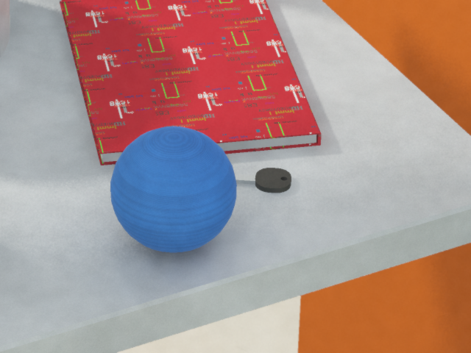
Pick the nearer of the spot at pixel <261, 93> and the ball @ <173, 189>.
the ball @ <173, 189>
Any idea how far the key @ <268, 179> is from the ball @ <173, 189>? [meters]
0.12 m
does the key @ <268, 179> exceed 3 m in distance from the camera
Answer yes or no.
no
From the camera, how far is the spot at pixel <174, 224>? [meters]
1.15 m
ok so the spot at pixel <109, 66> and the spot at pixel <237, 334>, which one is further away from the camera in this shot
the spot at pixel <237, 334>
